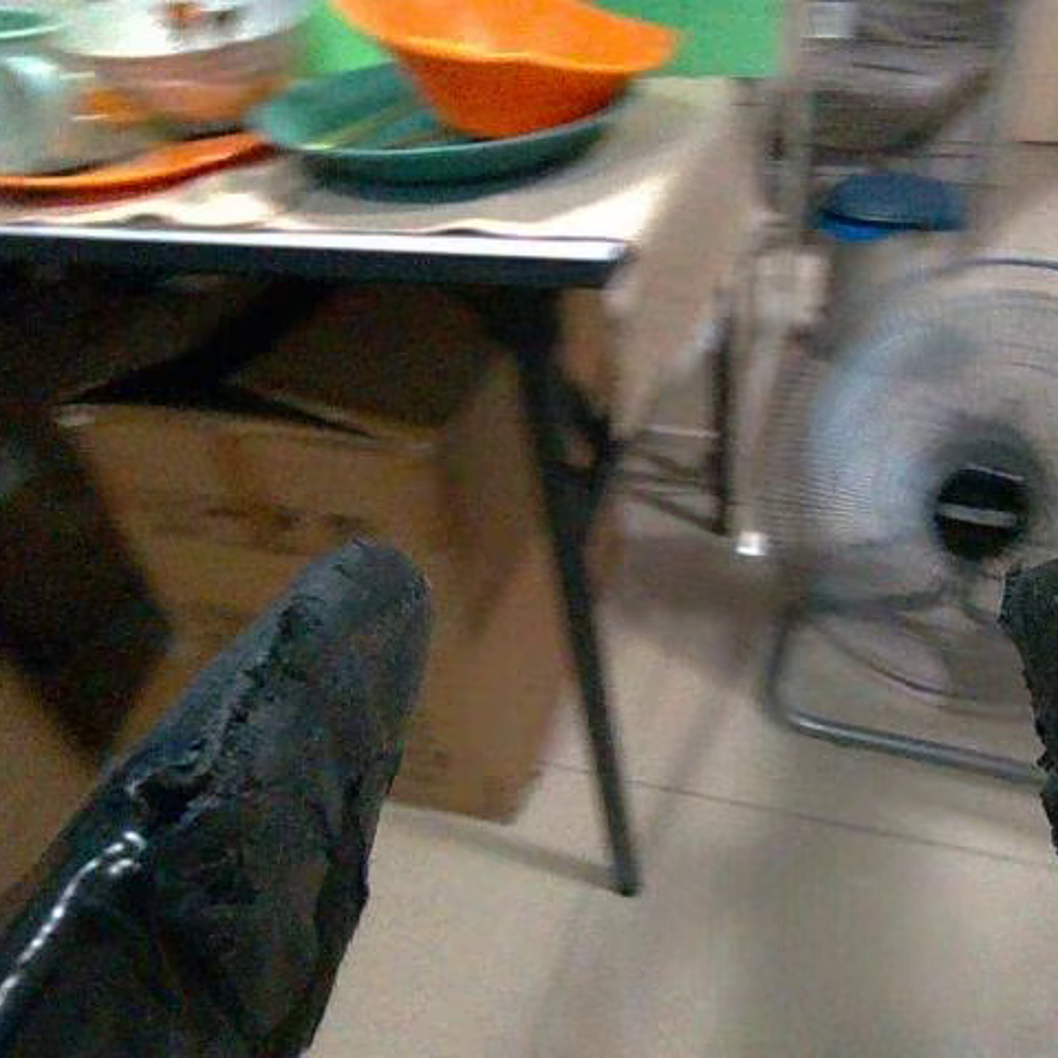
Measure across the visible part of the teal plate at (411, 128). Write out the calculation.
Physical size: about 19.5 cm
Edges: (263, 104), (576, 155)
Apparent size = sqrt((576 - 263)^2 + (155 - 104)^2) = 317 px
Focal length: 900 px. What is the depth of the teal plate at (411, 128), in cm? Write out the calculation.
Distance = focal length * physical size / apparent size = 900 * 19.5 / 317 = 55.4 cm
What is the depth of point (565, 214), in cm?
46.0
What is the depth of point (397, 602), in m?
0.085
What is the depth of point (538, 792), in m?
0.984
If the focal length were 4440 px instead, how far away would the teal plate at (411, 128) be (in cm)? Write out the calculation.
Distance = focal length * physical size / apparent size = 4440 * 19.5 / 317 = 273.1 cm
